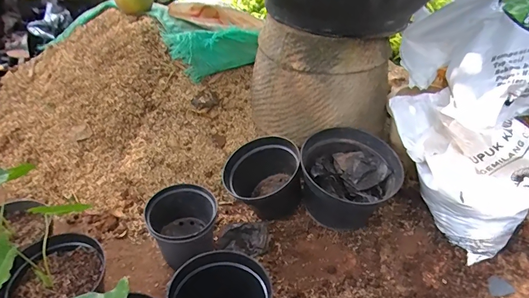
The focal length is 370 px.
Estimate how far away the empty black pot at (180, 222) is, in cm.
80.6
